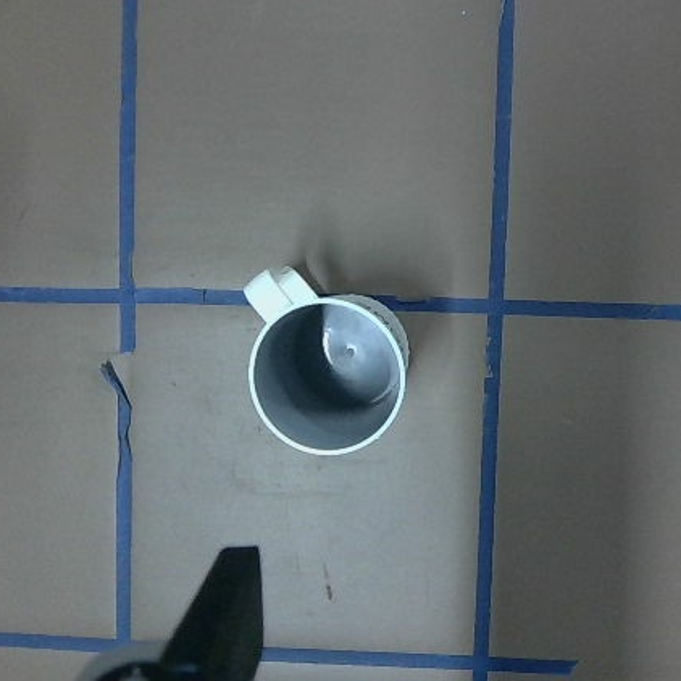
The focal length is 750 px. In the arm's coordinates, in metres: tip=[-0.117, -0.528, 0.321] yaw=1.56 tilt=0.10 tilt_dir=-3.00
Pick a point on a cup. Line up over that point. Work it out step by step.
Cup: pixel (330, 357)
Spot straight below the gripper: (457, 377)
Error right in the picture ≈ -0.082 m
Error up in the picture ≈ 0.014 m
Picture right, in the arm's axes = (cos(yaw), sin(yaw)) = (cos(1.56), sin(1.56)) = (0.011, 1.000)
Picture up, in the arm's axes = (-sin(yaw), cos(yaw)) = (-1.000, 0.011)
Move = error right × picture right + error up × picture up = -0.082 × (0.011, 1.000) + 0.014 × (-1.000, 0.011) = (-0.015, -0.082) m
Target = tip + move = (-0.117, -0.528) + (-0.015, -0.082) = (-0.132, -0.610) m
Length of the move = √((-0.015)² + (-0.082)²) = 0.083 m
Lined up already (within 0.02 m)? 0.083 ≥ 0.02, so no
